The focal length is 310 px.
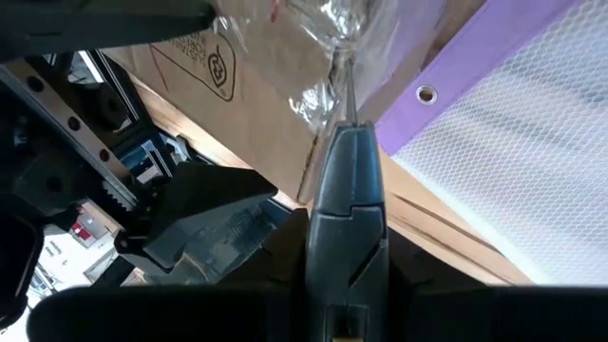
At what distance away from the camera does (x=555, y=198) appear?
193 millimetres

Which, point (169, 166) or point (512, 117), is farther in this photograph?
point (169, 166)

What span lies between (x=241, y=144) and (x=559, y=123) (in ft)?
0.548

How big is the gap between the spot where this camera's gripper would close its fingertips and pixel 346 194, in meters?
0.049

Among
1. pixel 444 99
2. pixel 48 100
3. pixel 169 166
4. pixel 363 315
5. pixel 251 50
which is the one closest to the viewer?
pixel 363 315

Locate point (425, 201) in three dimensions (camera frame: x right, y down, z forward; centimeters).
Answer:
(10.7, 2.8, 27.1)

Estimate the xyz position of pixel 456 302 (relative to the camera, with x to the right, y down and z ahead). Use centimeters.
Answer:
(2.2, 1.9, 4.5)

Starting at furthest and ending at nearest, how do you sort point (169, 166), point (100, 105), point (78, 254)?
point (78, 254)
point (169, 166)
point (100, 105)

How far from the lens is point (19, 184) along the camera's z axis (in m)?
0.131

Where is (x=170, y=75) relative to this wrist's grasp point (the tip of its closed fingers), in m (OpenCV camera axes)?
(-0.071, -0.062, 0.032)

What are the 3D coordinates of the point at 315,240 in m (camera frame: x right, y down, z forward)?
(0.003, 0.015, 0.065)

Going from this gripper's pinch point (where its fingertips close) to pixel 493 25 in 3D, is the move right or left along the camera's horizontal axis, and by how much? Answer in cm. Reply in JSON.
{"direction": "right", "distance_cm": 8.5}

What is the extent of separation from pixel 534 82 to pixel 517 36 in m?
0.026

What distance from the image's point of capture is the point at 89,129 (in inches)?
5.82

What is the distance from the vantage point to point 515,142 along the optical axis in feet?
0.608

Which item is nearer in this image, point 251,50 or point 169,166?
point 251,50

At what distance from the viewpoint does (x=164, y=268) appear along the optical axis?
7.14 inches

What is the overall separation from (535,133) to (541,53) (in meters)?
0.048

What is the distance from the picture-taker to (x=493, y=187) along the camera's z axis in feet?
0.710

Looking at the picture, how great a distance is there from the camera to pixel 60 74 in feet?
0.446

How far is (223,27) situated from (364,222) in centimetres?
8.2

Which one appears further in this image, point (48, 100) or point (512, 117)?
point (512, 117)

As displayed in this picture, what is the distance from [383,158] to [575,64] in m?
0.143

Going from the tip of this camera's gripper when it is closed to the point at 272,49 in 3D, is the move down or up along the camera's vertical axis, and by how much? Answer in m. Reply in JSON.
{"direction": "up", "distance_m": 0.057}

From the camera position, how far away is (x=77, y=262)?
2983 millimetres

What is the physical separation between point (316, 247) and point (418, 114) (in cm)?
17.8

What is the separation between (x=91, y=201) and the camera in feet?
0.513
